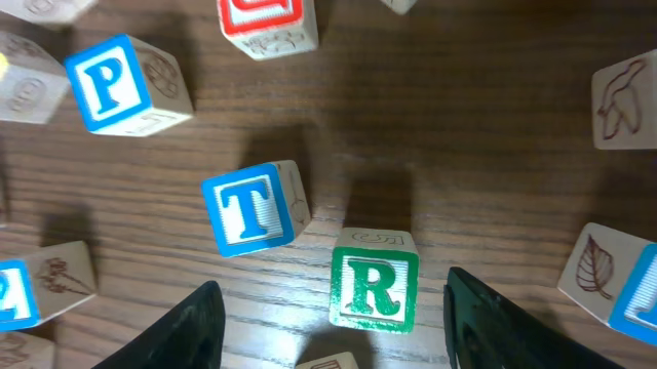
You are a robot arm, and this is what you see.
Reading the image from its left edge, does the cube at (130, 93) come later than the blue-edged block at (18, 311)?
yes
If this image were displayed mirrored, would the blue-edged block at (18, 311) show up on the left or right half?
right
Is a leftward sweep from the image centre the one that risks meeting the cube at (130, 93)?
yes
